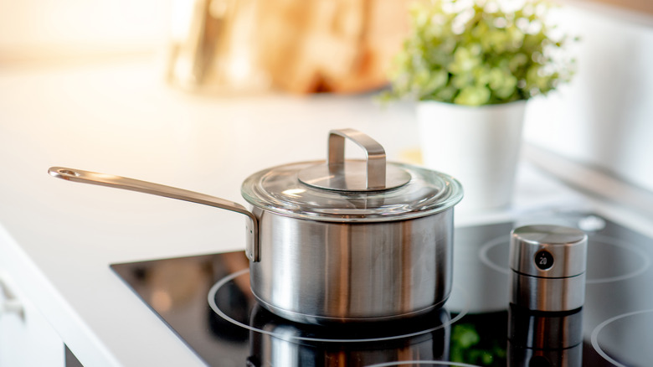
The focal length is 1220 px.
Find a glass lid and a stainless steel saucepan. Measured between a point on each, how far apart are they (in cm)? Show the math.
Glass lid: at (352, 186), depth: about 89.9 cm
Stainless steel saucepan: at (337, 233), depth: about 86.7 cm
Gap across the image: about 3.5 cm
Depth gap = 89.9 - 86.7 = 3.2 cm
Straight-line distance = sqrt(gap across the image^2 + depth gap^2) = sqrt(3.5^2 + 3.2^2) = 4.7 cm
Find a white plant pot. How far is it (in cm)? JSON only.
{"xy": [474, 148], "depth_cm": 120.8}
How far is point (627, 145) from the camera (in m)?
1.288
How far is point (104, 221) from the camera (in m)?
1.171
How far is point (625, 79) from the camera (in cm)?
128.8
